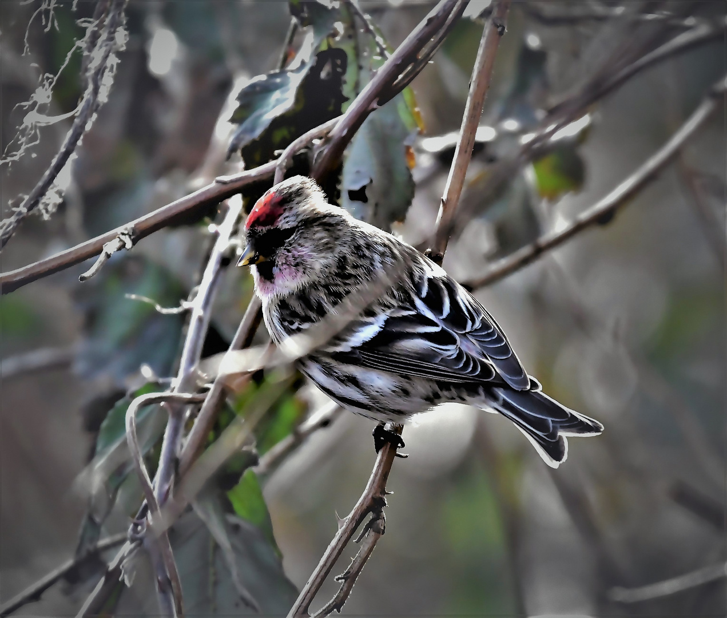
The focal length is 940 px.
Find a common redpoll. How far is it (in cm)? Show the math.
Pixel: (392, 321)
Opposite edges: (246, 220), (566, 446)
Apparent size = √((566 − 246)² + (446 − 220)²) = 392 px
Physical size ≈ 11.6 cm
Distance = focal length × physical size ÷ apparent size = 940 × 11.6 ÷ 392 = 27.8 cm
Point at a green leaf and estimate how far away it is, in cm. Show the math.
Pixel: (378, 169)
Opposite edges: (373, 224), (389, 102)
Apparent size = √((389 − 373)² + (224 − 102)²) = 123 px
Physical size ≈ 3.7 cm
Distance = focal length × physical size ÷ apparent size = 940 × 3.7 ÷ 123 = 28.3 cm
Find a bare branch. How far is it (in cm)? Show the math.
Pixel: (219, 389)
Opposite edges: (179, 474), (259, 300)
Apparent size = √((259 − 179)² + (474 − 300)²) = 192 px
Physical size ≈ 5.6 cm
Distance = focal length × physical size ÷ apparent size = 940 × 5.6 ÷ 192 = 27.4 cm
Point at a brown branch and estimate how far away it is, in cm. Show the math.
Pixel: (388, 449)
Opposite edges: (332, 610), (497, 0)
Apparent size = √((497 − 332)² + (610 − 0)²) = 632 px
Physical size ≈ 18.6 cm
Distance = focal length × physical size ÷ apparent size = 940 × 18.6 ÷ 632 = 27.7 cm
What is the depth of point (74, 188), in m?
0.288
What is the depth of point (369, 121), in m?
0.283
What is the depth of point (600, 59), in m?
0.323
